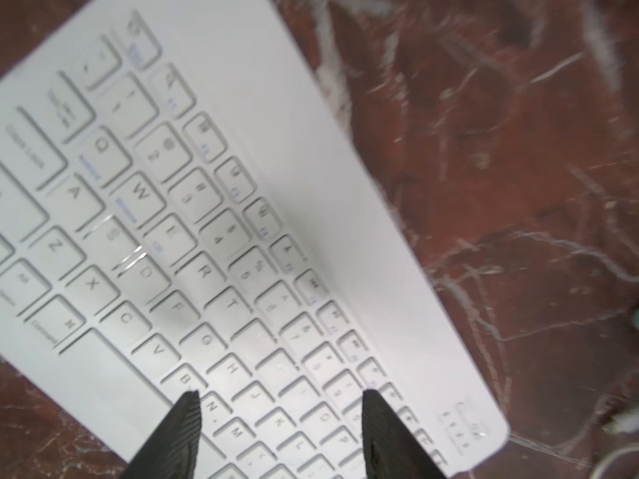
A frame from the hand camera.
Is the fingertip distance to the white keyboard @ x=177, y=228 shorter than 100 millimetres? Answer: Yep.
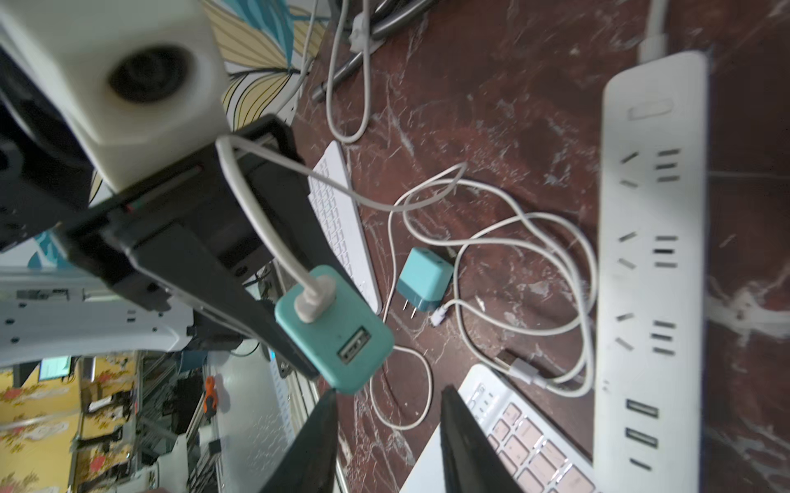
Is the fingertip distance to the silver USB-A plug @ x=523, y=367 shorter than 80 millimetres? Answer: Nope.
